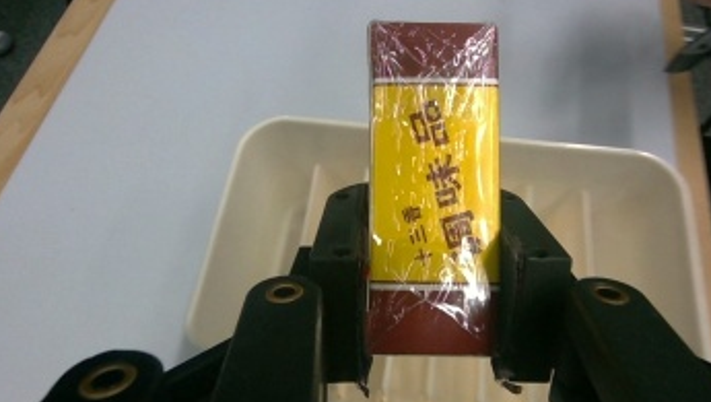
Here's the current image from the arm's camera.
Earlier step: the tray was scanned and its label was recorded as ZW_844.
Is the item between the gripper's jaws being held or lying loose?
Held by the jaws

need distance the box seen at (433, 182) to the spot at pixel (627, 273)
Around 0.219 meters, point to point.

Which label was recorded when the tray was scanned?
The label recorded for the tray was ZW_844.

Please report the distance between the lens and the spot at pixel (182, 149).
The spot at pixel (182, 149) sits about 0.361 meters away.

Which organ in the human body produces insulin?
The pancreas

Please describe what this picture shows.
A black gripper holds a small yellow and dark red box wrapped in clear plastic above a cream tray on a pale table.

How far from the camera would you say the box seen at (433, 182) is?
It's about 0.088 meters away.

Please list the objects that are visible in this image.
A plastic-wrapped box, a black gripper, a cream tray and a pale table with wooden edges are visible.

